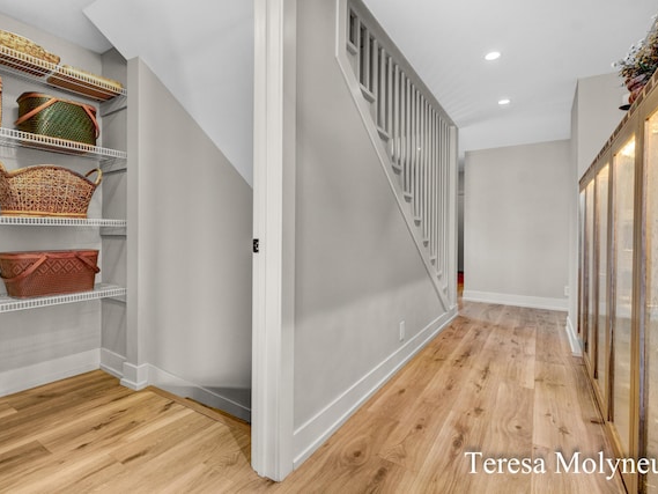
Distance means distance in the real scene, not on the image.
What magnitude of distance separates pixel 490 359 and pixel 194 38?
2.87 m

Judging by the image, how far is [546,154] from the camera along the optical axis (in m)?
4.91

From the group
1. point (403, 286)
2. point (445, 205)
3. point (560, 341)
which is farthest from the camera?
point (445, 205)

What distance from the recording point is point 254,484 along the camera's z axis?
1.35 m

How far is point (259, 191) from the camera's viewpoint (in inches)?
54.3

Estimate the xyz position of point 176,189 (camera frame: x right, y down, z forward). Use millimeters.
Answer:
(-933, -351, 2177)

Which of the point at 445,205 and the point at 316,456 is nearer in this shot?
the point at 316,456

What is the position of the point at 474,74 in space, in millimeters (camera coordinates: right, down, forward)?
(1147, -1363, 2936)

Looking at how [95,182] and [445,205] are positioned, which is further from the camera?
[445,205]

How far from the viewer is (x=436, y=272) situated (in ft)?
11.8

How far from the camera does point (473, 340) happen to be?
3.30 meters

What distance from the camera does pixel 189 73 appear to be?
199 cm

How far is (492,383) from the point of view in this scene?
234 cm

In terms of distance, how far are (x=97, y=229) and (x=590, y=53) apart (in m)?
3.62

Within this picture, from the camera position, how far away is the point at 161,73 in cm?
213

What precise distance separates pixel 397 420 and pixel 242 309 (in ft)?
3.28

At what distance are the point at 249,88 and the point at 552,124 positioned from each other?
3.72m

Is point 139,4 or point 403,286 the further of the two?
point 403,286

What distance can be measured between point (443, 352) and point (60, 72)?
10.4 feet

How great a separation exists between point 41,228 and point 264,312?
1.71 meters

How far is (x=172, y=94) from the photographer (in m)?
2.15

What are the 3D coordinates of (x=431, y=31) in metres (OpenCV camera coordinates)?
(0.64, -1.36, 2.33)

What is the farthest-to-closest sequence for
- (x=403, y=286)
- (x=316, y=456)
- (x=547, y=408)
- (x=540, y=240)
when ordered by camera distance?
(x=540, y=240)
(x=403, y=286)
(x=547, y=408)
(x=316, y=456)
